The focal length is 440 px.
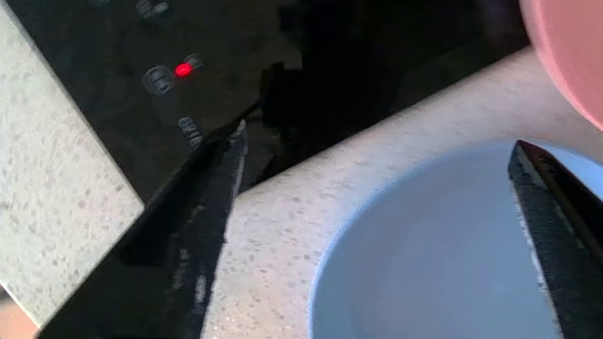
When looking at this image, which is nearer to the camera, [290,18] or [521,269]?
[290,18]

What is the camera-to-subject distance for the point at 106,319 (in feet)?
0.226

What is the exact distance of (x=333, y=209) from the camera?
9.72 inches

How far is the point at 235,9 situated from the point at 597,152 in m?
0.210

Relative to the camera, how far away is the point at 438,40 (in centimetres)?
21.5

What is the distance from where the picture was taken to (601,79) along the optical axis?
0.205 meters

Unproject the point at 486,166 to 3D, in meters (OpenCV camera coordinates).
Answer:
(0.105, -0.002, 0.242)

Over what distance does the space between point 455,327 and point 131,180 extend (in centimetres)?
21.7

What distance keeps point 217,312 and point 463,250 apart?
154 millimetres

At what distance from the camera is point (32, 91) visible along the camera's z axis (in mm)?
228

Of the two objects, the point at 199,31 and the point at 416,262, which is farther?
the point at 416,262

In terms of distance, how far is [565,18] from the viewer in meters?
0.197

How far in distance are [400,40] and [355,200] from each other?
0.089 metres

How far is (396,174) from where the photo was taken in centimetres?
23.9

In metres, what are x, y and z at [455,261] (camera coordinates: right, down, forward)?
(0.096, 0.058, 0.267)

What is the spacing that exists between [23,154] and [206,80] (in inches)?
4.15

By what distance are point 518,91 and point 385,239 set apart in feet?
0.367

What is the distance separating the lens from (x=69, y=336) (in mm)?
66

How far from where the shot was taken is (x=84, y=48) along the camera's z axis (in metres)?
0.217

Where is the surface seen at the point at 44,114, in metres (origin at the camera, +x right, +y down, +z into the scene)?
(-0.130, -0.028, 0.232)
